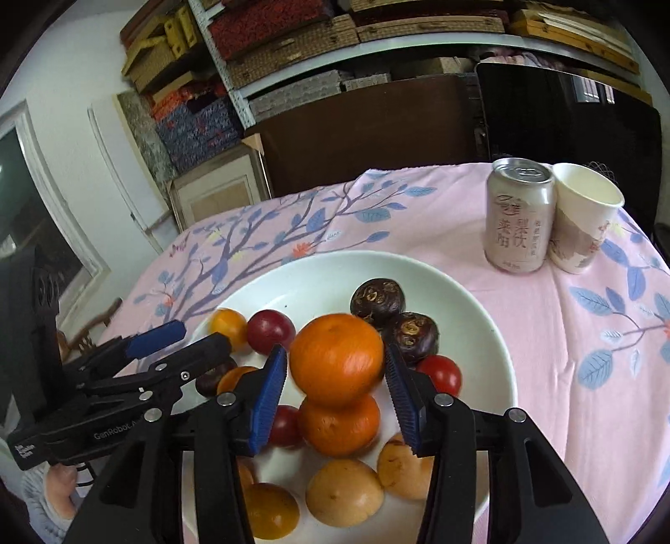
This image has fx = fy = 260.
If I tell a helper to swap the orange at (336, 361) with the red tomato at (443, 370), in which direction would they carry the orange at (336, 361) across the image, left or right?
Right.

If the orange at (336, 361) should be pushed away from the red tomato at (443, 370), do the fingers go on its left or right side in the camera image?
Right.

